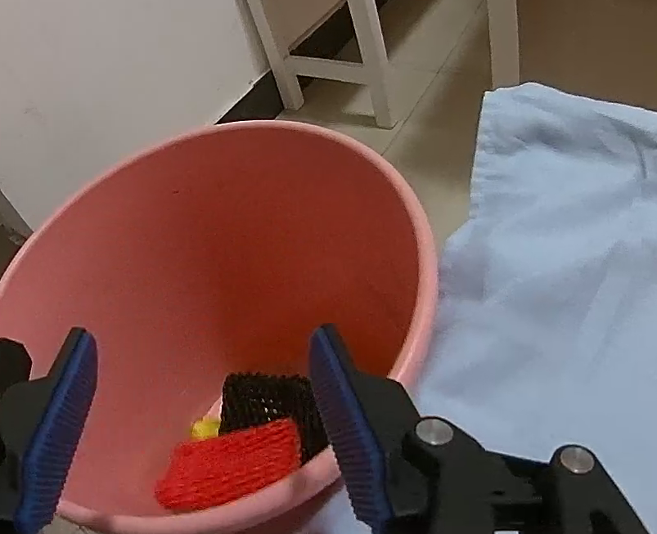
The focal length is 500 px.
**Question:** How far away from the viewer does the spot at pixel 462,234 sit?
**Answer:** 236 mm

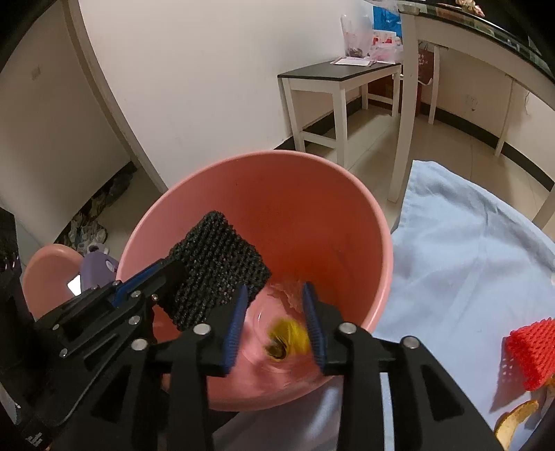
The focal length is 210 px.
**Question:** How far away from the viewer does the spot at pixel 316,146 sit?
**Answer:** 1087 mm

